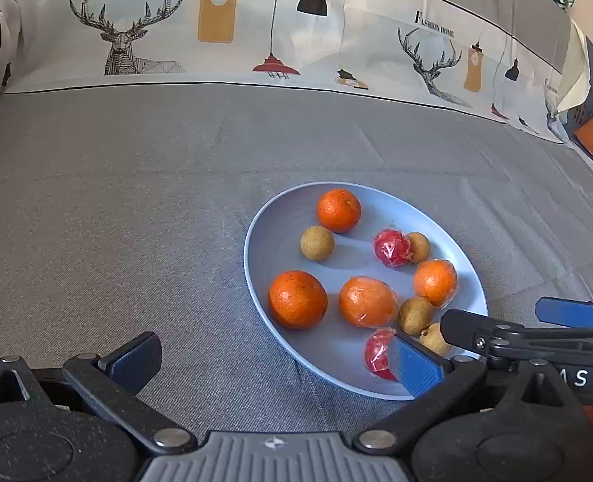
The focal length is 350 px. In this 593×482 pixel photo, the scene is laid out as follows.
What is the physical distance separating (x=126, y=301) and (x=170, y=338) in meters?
0.040

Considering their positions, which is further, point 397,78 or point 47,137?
point 397,78

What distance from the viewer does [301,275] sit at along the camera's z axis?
219 millimetres

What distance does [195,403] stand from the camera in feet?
0.582

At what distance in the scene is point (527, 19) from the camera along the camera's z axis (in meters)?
0.684

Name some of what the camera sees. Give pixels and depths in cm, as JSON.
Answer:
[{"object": "light blue plate", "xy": [268, 225], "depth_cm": 26.4}, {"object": "grey cloth", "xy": [99, 220], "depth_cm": 24.9}]

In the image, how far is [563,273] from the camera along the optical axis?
0.368 m

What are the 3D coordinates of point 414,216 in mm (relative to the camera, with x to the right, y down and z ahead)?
(111, -23, 317)

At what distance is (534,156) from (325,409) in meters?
0.747

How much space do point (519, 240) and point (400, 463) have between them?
1.428ft

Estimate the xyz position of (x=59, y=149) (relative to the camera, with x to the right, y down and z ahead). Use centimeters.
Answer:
(-24.3, -9.7, 29.3)

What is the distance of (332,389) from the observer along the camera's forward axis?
0.204 meters

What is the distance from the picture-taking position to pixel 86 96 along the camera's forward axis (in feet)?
1.224

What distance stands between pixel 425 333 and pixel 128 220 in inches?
9.53

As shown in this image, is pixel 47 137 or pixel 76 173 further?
pixel 47 137

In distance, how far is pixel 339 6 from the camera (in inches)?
21.44

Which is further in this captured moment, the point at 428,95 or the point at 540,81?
the point at 540,81

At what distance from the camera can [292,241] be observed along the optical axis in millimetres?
277
